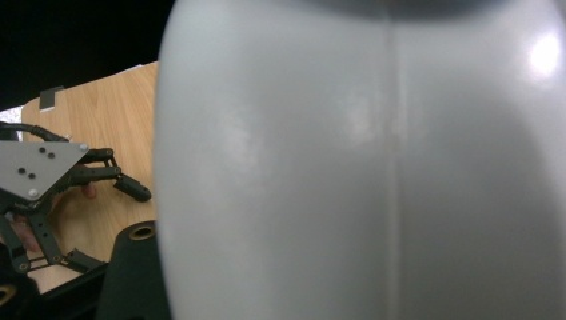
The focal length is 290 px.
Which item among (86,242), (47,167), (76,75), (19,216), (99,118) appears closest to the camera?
(47,167)

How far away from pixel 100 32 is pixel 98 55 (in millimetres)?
80

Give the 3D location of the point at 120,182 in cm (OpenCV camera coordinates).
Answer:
(-17.8, 2.5, 31.9)

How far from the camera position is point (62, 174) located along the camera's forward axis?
24.1 cm

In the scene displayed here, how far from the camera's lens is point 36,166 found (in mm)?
229

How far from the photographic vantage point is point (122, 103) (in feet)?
1.49

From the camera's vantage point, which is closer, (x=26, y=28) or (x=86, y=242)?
(x=86, y=242)

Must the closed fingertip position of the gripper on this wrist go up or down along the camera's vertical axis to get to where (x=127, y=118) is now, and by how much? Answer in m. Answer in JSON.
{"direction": "up", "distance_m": 0.069}

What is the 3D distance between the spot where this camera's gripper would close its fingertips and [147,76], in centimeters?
47.4

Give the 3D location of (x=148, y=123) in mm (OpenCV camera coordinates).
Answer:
(-197, -53, 426)

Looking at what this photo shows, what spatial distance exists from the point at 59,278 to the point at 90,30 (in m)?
0.97

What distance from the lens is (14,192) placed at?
0.712 ft

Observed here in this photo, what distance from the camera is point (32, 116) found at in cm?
43.7

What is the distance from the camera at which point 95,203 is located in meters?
0.35

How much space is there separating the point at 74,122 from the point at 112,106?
5.8 centimetres

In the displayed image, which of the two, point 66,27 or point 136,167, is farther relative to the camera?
point 66,27

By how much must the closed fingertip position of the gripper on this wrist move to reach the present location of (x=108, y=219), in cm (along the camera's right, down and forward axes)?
(-21.0, 6.3, 22.1)

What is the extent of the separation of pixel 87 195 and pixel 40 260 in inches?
3.78

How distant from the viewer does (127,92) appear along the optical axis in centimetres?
46.9

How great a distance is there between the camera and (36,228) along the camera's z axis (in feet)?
0.85

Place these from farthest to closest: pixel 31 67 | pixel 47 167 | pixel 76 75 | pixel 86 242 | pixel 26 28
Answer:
pixel 76 75 > pixel 31 67 > pixel 26 28 > pixel 86 242 > pixel 47 167

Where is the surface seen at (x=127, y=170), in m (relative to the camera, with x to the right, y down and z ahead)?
(-0.201, 0.014, 0.376)

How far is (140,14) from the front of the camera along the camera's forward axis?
3.374 ft

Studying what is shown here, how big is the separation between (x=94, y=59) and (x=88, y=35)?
8.2cm

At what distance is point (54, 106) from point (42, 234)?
0.926 feet

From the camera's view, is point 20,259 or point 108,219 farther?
point 108,219
